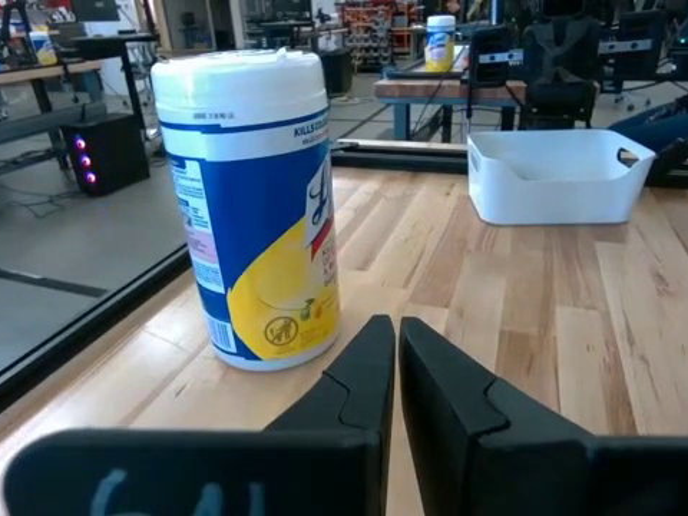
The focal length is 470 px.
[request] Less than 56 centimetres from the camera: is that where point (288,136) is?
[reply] yes
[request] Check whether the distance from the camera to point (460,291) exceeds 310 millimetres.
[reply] yes
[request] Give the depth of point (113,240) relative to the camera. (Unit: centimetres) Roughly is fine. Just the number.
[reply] 305
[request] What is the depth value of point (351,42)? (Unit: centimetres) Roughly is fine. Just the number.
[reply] 521
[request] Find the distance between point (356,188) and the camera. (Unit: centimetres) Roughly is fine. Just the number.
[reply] 70
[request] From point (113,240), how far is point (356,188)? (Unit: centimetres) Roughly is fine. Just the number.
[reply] 279
